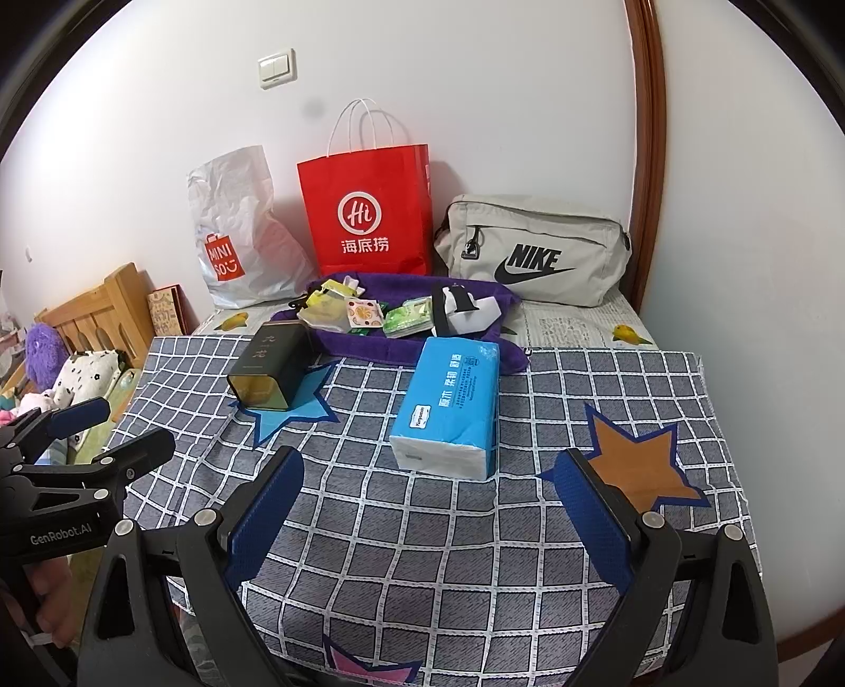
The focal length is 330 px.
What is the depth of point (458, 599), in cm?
19.9
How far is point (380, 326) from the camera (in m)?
0.510
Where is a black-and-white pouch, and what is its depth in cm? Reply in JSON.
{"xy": [465, 312], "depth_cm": 43.9}
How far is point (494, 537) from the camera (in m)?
0.234
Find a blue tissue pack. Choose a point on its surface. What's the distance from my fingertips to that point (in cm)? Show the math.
Where the fingertips would meet: pixel (432, 449), depth ≈ 12.9 cm
Blue tissue pack: pixel (452, 407), depth ≈ 30.1 cm
Ahead = object depth − fingertip depth = 30.1 − 12.9 = 17.2 cm
Right of the fingertips ≈ 2.0 cm
Down from the fingertips ≈ 0.8 cm
Straight-line distance = √(ahead² + right² + down²) = √(17.2² + 2.0² + 0.8²) = 17.3 cm
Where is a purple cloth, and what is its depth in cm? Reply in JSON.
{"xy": [391, 349], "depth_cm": 43.3}
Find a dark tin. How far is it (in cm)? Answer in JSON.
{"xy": [270, 370], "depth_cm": 35.9}
